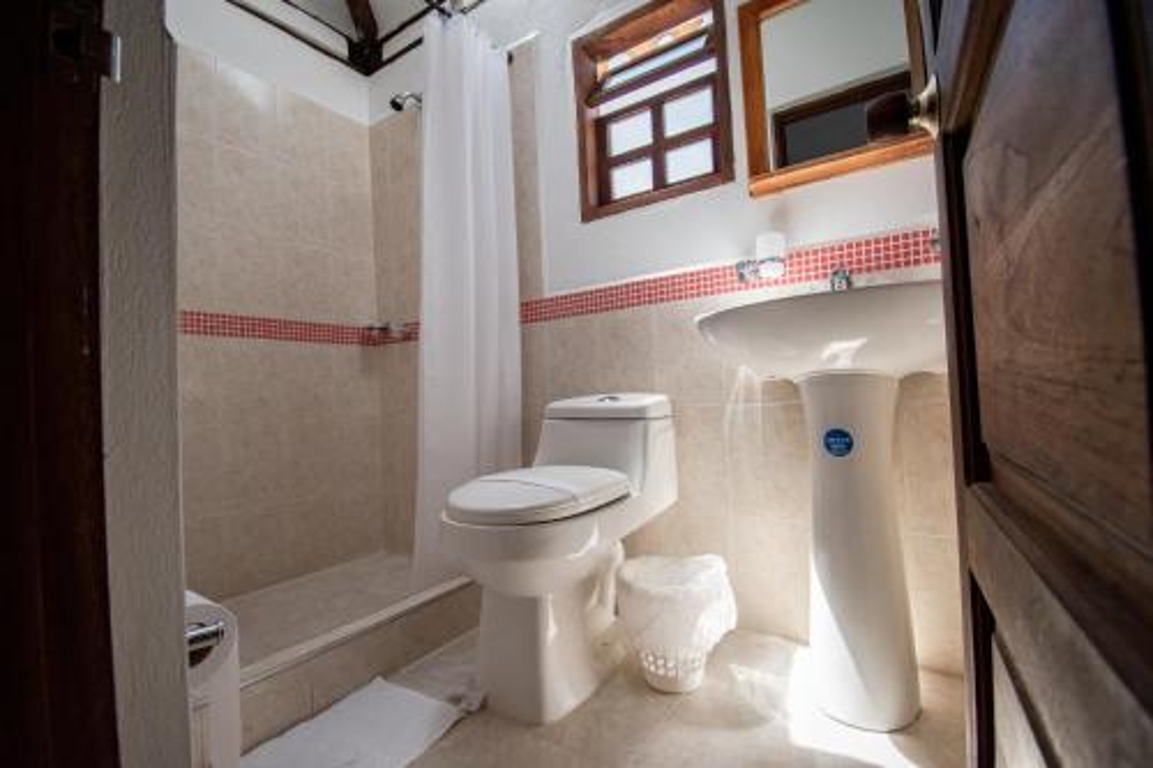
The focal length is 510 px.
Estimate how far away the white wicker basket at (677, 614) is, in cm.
110.6
